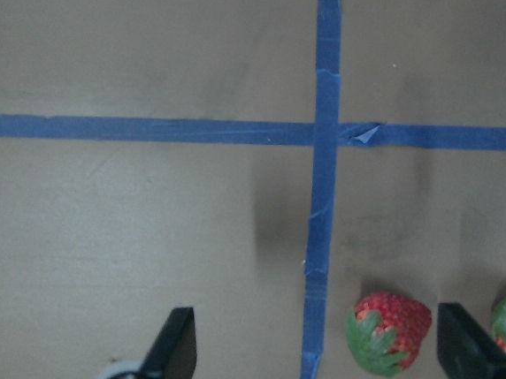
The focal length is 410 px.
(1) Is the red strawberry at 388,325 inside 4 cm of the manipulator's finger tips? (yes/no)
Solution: yes
